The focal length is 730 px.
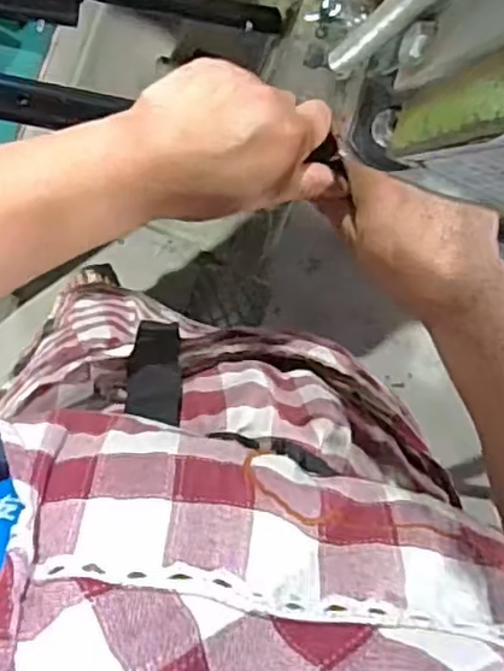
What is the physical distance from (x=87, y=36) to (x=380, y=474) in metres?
1.149

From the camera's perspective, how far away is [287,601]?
0.221 metres

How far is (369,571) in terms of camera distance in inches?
9.28

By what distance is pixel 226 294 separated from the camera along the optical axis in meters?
1.306

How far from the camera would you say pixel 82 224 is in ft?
1.083

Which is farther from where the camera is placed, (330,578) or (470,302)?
(470,302)

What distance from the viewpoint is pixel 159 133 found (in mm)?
355

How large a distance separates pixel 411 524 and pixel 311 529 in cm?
3.6

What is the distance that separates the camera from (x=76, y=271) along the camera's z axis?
1.343 metres

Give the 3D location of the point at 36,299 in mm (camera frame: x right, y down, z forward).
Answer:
(-397, -68, 1313)

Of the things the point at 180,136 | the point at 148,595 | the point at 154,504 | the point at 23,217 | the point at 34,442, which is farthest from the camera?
the point at 180,136

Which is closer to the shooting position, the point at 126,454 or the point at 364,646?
the point at 364,646

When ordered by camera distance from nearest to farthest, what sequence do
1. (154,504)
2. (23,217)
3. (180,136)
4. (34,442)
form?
(154,504), (34,442), (23,217), (180,136)

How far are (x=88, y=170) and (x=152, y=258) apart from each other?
3.564ft

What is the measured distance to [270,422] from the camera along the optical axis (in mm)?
386

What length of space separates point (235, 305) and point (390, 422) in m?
0.845

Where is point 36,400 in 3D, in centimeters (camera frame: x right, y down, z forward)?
(-13.7, 4.1, 45.8)

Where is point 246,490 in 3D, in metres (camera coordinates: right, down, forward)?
(-0.002, 0.050, 0.243)

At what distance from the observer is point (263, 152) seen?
0.370m

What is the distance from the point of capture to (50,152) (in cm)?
32.7

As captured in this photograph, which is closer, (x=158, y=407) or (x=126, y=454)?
(x=126, y=454)

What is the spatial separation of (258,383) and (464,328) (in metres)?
0.115

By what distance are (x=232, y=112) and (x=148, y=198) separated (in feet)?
0.210
